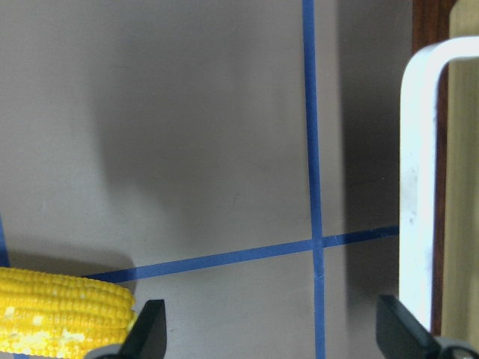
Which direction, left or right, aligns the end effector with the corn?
left
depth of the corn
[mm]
approx. 215 mm
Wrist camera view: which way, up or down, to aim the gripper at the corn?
down
